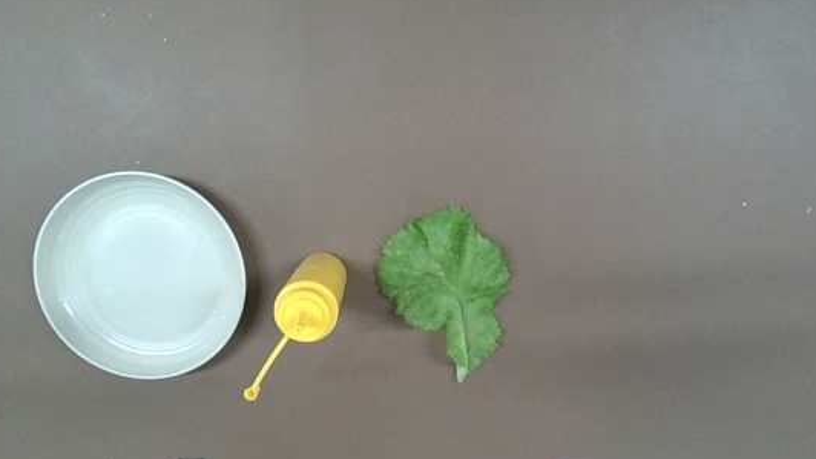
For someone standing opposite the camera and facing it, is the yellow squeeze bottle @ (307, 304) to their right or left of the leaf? right
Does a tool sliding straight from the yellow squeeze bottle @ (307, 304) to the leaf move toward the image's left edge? no
